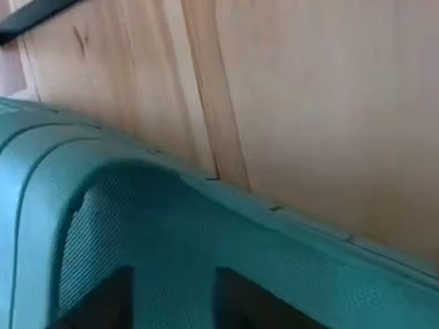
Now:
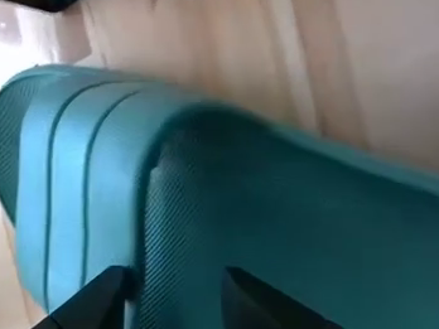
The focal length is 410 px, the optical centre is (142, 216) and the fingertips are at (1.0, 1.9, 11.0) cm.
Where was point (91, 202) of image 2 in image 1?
[22, 233]
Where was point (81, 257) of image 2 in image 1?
[12, 276]
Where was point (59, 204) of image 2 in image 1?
out of view
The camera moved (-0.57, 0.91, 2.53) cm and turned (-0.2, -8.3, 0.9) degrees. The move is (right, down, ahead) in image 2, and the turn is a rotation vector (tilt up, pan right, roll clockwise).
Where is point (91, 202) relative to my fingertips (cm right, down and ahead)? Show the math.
In image 1: (22, 233)
Lens distortion: small
With the camera's turn undone = (22, 233) rotated by (0.2, 8.3, -0.9) degrees = (85, 232)
Disparity in y = 232 - 202 = 30 px
Pixels from centre = 232 - 216 = 16 px
Depth = (focal length * move down - pixels from centre * move ahead) / disparity = (410 * 0.91 - 16 * 2.53) / 30 = (373.1 - 40.48) / 30 = 332.62 / 30 = 11.1 cm
Right of the camera = (x - centre x) * depth / focal length = (91 - 142) * 11.1 / 410 = -1.4 cm
Down from the camera = (y - centre y) * depth / focal length = (202 - 216) * 11.1 / 410 = -0.4 cm
From the fingertips = (right, down, depth) - fingertips = (-1.4, -0.4, 11.1) - (1.0, 1.9, 11.0) = (-2.4, -2.3, 0.1) cm
Is that point where the fingertips would close? no
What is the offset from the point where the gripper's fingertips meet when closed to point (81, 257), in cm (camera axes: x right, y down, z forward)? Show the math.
In image 1: (12, 276)
Lens distortion: small
With the camera's turn undone = (12, 276) rotated by (0.2, 8.3, -0.9) degrees = (76, 274)
Disparity in y = 274 - 257 = 17 px
Pixels from centre = 274 - 216 = 58 px
Depth = (focal length * move down - pixels from centre * move ahead) / disparity = (410 * 0.91 - 58 * 2.53) / 17 = (373.1 - 146.74) / 17 = 226.36 / 17 = 13.3 cm
Right of the camera = (x - centre x) * depth / focal length = (81 - 142) * 13.3 / 410 = -2.0 cm
Down from the camera = (y - centre y) * depth / focal length = (257 - 216) * 13.3 / 410 = 1.3 cm
From the fingertips = (right, down, depth) - fingertips = (-2.0, 1.3, 13.3) - (1.0, 1.9, 11.0) = (-3.0, -0.6, 2.3) cm
Is that point where the fingertips would close? no
